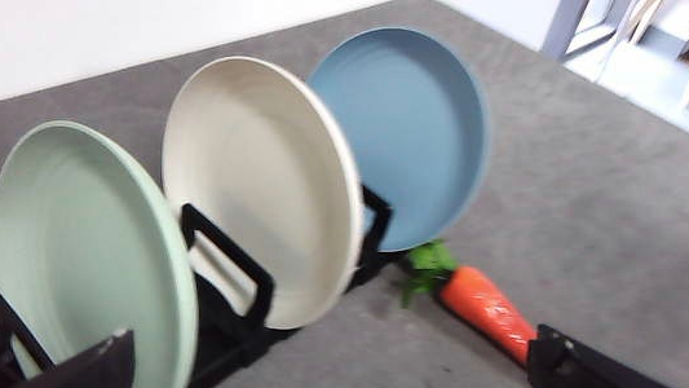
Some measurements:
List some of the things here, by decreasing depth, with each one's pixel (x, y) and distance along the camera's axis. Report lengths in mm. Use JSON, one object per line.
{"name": "blue plate", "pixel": [413, 117], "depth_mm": 536}
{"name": "orange toy carrot", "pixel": [468, 292], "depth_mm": 509}
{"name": "cream plate", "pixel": [246, 142], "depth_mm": 456}

